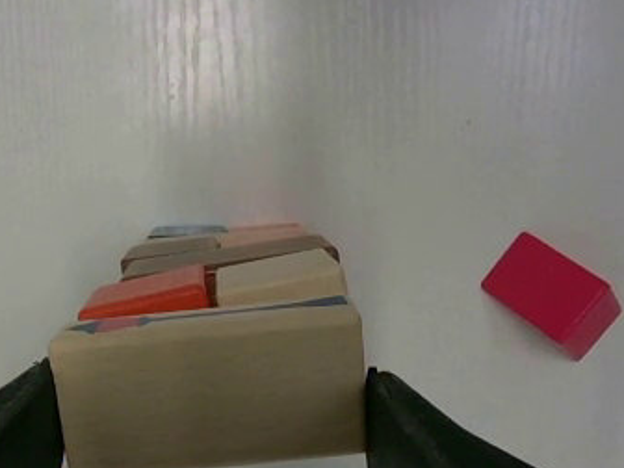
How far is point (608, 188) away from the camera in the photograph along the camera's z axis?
0.313 m

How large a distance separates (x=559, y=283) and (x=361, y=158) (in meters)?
0.093

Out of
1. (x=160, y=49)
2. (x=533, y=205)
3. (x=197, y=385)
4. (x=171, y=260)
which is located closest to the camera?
(x=197, y=385)

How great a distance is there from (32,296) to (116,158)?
0.066 meters

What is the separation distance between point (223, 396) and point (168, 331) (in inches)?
0.64

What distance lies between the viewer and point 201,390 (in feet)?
0.440

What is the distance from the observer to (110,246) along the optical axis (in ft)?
0.953

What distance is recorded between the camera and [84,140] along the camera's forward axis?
0.931ft

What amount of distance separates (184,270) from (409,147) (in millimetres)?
142

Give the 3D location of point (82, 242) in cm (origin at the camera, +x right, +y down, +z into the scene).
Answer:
(-9.3, 0.3, 28.9)

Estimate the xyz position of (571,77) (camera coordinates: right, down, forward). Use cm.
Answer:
(10.2, -6.2, 30.5)

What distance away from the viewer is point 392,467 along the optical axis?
0.123 meters

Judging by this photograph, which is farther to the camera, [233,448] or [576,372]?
[576,372]

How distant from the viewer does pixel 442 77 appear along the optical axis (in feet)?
0.978

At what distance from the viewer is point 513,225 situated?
0.310 metres

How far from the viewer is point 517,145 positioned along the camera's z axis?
1.003ft

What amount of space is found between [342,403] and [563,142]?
0.681 ft

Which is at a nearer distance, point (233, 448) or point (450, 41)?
point (233, 448)

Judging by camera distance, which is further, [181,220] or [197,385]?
[181,220]

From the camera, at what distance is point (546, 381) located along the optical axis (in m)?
0.321

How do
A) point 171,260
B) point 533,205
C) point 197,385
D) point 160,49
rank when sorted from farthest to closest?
point 533,205
point 160,49
point 171,260
point 197,385

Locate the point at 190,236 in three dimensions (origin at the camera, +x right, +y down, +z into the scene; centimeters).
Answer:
(-4.6, 0.1, 27.2)

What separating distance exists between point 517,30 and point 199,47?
0.124m
